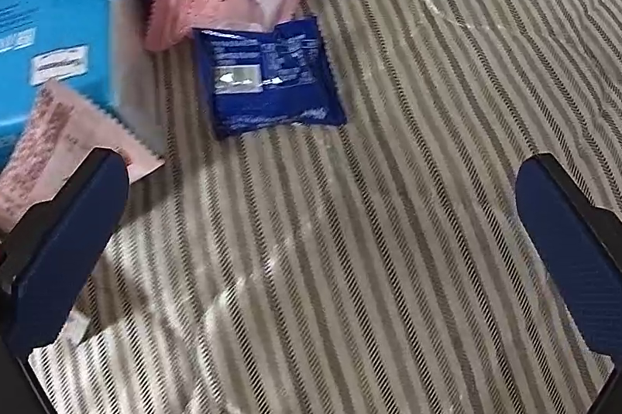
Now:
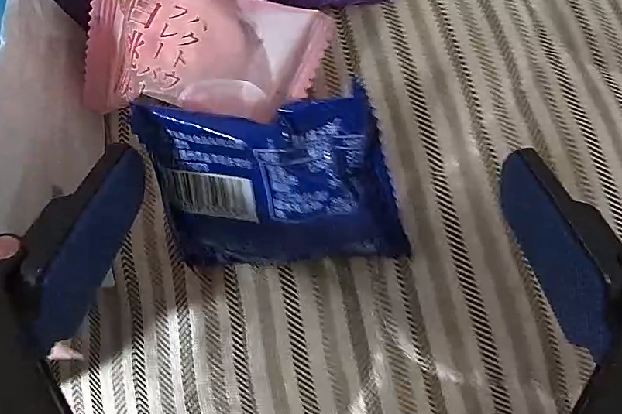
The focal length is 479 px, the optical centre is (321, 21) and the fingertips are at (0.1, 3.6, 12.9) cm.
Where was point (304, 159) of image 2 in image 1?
[288, 51]
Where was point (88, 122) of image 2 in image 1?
[148, 58]
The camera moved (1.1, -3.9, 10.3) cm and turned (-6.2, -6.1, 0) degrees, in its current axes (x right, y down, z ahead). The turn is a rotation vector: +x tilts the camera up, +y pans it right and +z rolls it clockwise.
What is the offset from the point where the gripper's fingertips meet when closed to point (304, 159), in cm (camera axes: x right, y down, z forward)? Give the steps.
Match in image 1: (288, 51)
Lens distortion: small
Without the rotation = (288, 51) rotated by (6.2, 6.1, 0) degrees = (339, -1)
Parallax in y = -1 - 159 = -160 px
Pixels from centre = -1 - 21 = -22 px
Depth = (focal length · move down - pixels from centre · move ahead) / parallax = (479 · (-3.9) - (-22) · 10.3) / (-160) = (-1868.1 - (-226.6)) / (-160) = -1641.5 / (-160) = 10.3 cm
Right of the camera = (x - centre x) · depth / focal length = (304 - 321) · 10.3 / 479 = -0.4 cm
Down from the camera = (y - centre y) · depth / focal length = (159 - 21) · 10.3 / 479 = 3.0 cm
From the fingertips = (right, down, depth) - fingertips = (-0.4, 3.0, 10.3) - (0.1, 3.6, 12.9) = (-0.5, -0.6, -2.6) cm
Is that point where the fingertips would close? maybe
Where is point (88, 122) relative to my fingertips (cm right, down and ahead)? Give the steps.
Match in image 1: (148, 58)
Lens distortion: too large to triangulate
Depth ≈ 13.7 cm
Right of the camera ≈ -7.4 cm
Down from the camera ≈ 3.2 cm
From the fingertips = (right, down, depth) - fingertips = (-7.4, 3.2, 13.7) - (0.1, 3.6, 12.9) = (-7.5, -0.4, 0.8) cm
Is that point where the fingertips would close? no
